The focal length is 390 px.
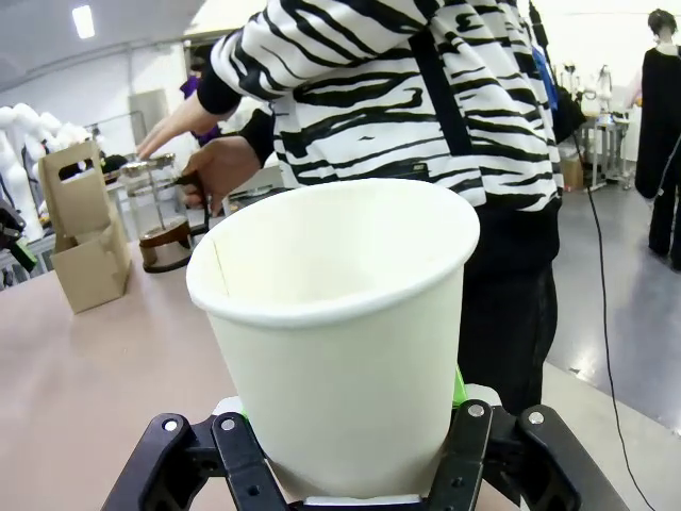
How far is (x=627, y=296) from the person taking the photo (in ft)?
5.56

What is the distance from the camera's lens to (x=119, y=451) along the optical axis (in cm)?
23.7

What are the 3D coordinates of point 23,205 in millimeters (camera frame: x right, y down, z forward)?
(-1624, -303, 1491)

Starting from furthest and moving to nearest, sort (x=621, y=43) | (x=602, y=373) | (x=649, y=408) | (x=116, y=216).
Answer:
(x=621, y=43) → (x=602, y=373) → (x=649, y=408) → (x=116, y=216)

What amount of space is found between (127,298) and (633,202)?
13.615 ft

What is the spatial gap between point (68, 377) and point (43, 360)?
0.07 meters

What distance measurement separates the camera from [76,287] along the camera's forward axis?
0.45 m

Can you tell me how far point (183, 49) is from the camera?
17.301ft

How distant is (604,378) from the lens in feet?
4.03

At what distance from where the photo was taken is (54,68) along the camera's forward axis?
4.15 m

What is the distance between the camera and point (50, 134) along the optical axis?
1640mm

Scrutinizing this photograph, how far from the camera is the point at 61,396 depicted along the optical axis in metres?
0.30

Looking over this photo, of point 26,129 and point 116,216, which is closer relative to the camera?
point 116,216

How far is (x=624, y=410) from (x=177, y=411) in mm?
1447

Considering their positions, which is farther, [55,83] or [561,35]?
[561,35]

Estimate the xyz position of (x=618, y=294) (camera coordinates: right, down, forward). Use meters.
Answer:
(1.519, 0.159, 1.733)

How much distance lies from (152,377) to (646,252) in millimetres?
2902

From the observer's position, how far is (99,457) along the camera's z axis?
0.754 ft

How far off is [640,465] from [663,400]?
34.7cm

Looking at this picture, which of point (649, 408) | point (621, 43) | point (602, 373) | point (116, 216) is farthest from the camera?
point (621, 43)

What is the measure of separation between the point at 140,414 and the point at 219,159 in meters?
0.38

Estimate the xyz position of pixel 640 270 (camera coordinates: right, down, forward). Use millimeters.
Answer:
(1857, 35, 1897)

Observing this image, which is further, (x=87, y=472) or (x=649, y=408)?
(x=649, y=408)
